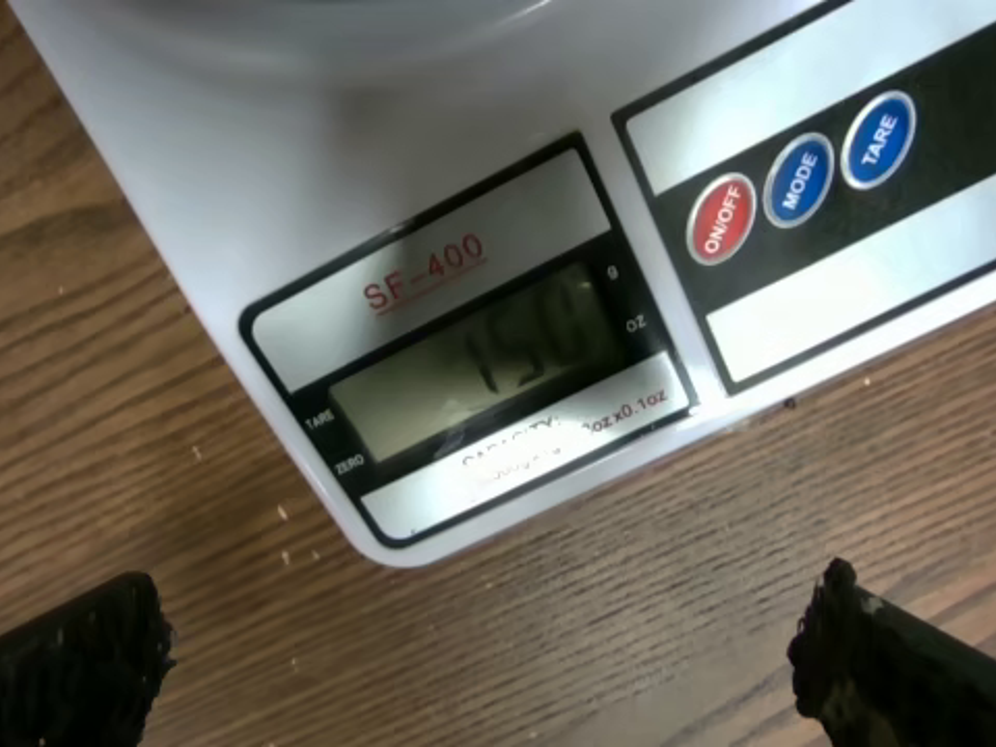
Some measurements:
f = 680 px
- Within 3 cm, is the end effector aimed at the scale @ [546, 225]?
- no
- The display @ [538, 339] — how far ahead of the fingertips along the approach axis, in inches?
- Around 1.6 in to go.
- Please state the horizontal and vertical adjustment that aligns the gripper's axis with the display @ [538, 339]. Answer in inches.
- The gripper should go 0.3 in right and 1.0 in up.
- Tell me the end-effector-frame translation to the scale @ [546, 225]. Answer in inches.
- The fingertips will meet the scale @ [546, 225] after a gripper-frame move of 0.4 in right, 1.8 in up and 1.7 in forward.
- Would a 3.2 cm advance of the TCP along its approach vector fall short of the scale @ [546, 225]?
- yes
